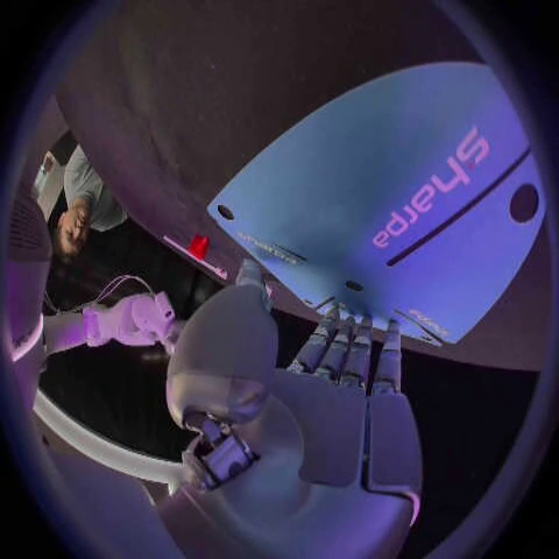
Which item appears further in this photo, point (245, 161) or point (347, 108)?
point (245, 161)

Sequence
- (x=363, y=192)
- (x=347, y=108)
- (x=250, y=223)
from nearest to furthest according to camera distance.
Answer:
(x=347, y=108) < (x=363, y=192) < (x=250, y=223)

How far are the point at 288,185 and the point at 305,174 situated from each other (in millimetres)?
12

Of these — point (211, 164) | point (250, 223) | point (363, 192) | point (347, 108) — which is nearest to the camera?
point (347, 108)

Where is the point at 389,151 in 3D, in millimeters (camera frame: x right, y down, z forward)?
(33, -32, 37)

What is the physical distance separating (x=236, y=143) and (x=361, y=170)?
54mm

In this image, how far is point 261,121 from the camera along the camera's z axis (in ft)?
0.16

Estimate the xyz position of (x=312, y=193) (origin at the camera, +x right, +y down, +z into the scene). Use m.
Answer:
(0.013, -0.031, 0.068)

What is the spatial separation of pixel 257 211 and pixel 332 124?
0.07m

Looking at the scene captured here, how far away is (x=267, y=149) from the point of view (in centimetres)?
5.8

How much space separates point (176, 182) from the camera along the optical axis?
10.6cm

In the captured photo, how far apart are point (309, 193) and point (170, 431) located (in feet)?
5.77

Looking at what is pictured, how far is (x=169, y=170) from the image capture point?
0.09m

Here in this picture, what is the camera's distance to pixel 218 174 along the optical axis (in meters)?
0.08

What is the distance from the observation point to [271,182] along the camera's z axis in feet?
0.24

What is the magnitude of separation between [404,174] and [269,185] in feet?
0.20

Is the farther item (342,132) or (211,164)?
(211,164)

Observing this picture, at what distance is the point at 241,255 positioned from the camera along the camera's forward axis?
0.21 metres

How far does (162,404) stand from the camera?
96.9 centimetres

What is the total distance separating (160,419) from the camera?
928mm

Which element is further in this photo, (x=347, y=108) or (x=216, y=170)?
(x=216, y=170)

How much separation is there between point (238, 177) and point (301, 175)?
3.8 centimetres

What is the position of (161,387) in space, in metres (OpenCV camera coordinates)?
(-1.053, 0.735, 0.992)
